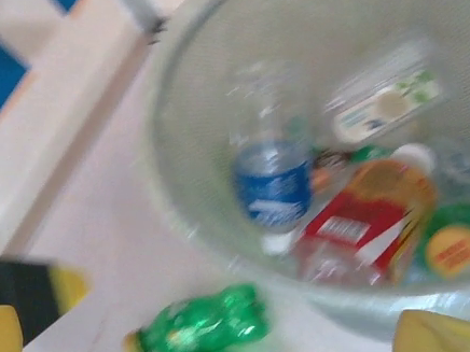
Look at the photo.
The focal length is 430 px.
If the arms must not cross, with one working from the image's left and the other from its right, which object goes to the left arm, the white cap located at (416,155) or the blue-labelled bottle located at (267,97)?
The blue-labelled bottle
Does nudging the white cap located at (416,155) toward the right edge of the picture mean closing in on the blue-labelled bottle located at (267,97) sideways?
No
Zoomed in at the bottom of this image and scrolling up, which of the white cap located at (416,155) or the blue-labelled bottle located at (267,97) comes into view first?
The white cap
